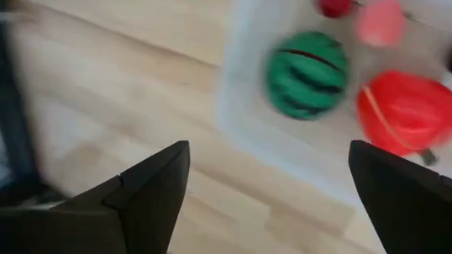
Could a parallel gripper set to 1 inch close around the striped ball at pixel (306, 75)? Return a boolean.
false
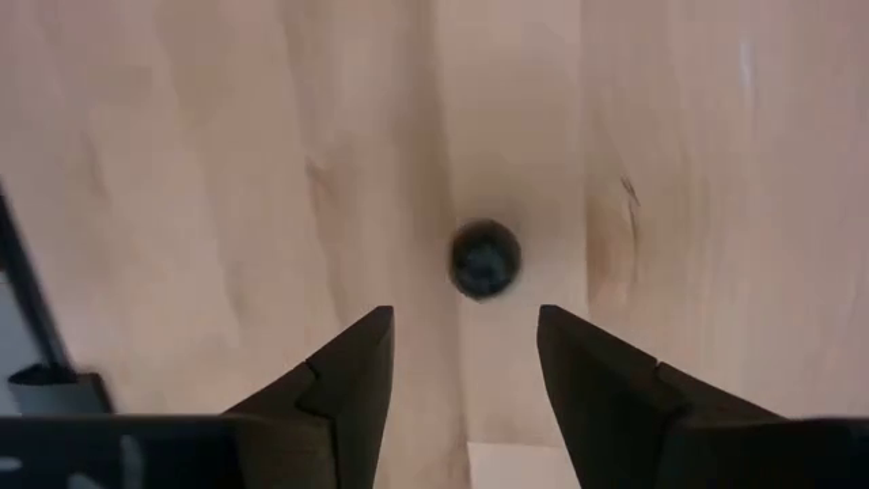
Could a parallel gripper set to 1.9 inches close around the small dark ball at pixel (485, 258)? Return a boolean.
true
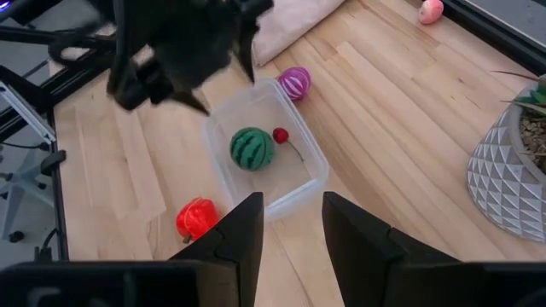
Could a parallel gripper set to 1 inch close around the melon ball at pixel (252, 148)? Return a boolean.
false
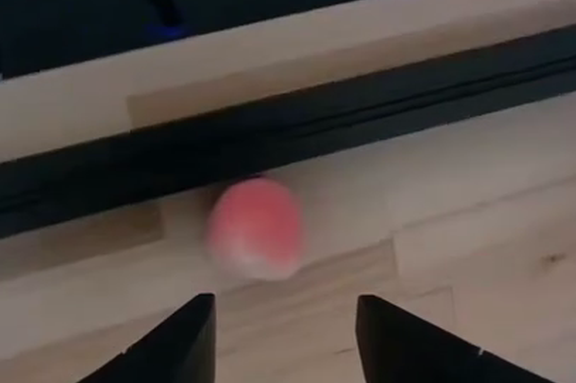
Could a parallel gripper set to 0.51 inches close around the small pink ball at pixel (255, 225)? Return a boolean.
false
